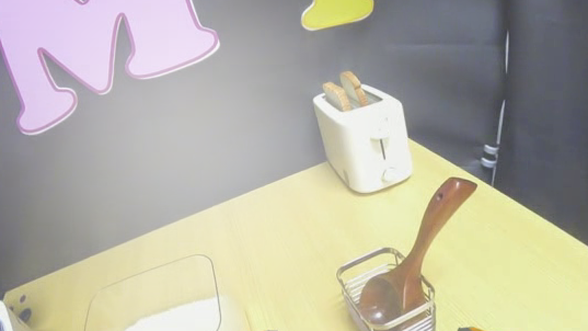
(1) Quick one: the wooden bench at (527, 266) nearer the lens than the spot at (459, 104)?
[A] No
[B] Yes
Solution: B
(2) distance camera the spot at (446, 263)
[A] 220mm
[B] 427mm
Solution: B
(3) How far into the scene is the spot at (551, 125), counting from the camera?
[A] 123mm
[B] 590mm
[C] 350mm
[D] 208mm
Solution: B
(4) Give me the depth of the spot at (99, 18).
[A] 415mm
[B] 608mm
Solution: A
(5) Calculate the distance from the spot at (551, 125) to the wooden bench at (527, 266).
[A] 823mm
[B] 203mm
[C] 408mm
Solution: C
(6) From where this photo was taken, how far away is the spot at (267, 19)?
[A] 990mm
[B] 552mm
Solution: B
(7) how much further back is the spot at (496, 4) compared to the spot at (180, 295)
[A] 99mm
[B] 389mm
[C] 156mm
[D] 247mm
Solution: C
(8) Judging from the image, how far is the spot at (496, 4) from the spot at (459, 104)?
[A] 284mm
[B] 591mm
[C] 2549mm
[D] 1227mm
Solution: A
